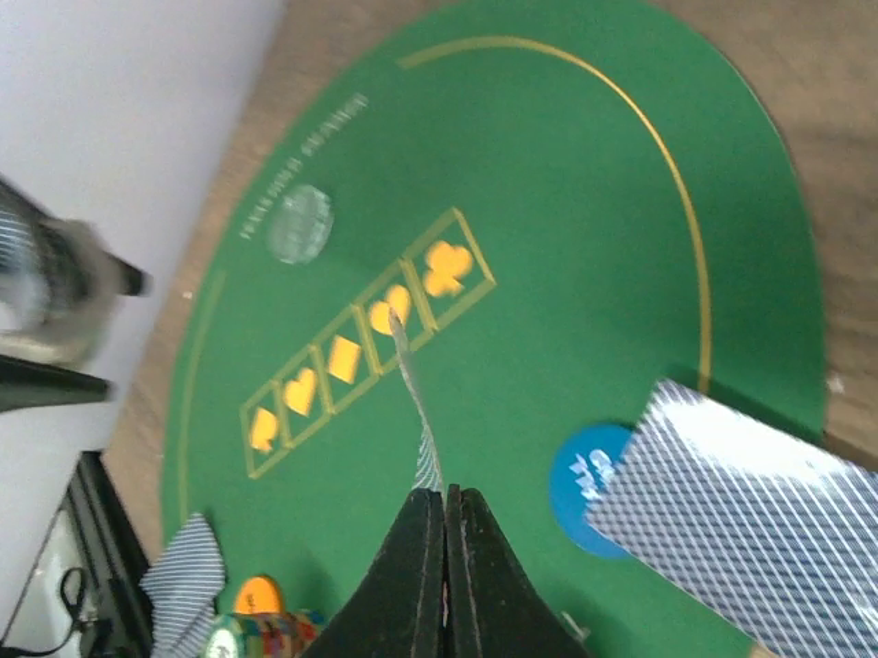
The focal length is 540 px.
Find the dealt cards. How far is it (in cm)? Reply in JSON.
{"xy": [741, 473], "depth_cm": 17.3}
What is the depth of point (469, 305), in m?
0.28
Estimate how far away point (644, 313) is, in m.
0.21
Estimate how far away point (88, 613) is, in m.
0.48
